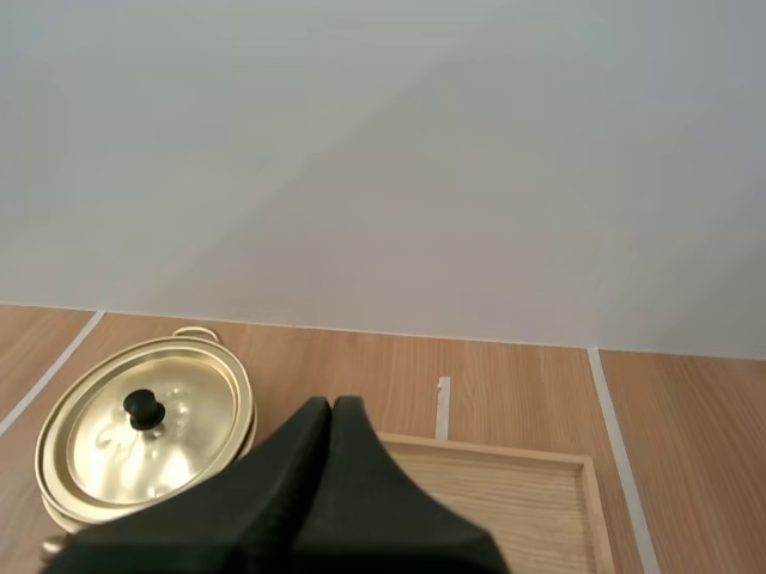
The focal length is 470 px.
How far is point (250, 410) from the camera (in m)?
0.388
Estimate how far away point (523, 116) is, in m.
0.370
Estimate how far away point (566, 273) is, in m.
0.462
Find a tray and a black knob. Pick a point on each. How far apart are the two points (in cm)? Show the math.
Tray: at (535, 499), depth ≈ 38.8 cm
Black knob: at (147, 413), depth ≈ 36.6 cm
Offset in the image plane ≈ 32.5 cm
Depth offset = 38.8 − 36.6 = 2.2 cm
Total distance = √(offset in the image plane² + depth offset²) = √(32.5² + 2.2²) = 32.6 cm
